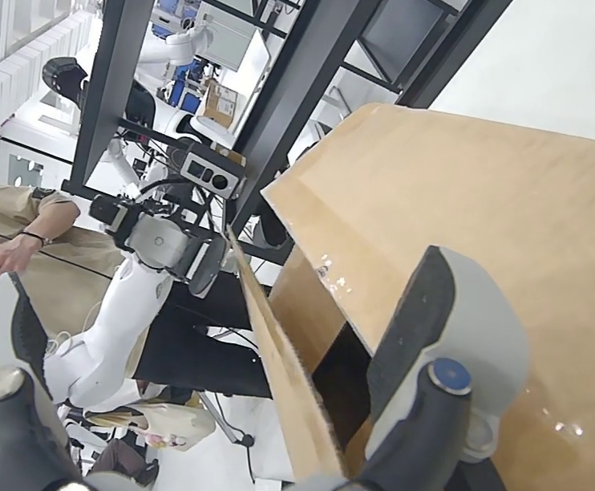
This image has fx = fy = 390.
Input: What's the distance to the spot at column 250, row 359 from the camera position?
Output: 107.5 cm from the camera.
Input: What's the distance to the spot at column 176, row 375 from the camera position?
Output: 95.0 cm from the camera.
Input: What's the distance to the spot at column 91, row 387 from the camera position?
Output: 57.4 cm from the camera.
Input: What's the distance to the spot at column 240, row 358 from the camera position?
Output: 105.3 cm from the camera.
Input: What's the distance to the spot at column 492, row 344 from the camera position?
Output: 8.3 cm from the camera.
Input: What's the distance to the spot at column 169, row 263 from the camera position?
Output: 38.0 cm from the camera.
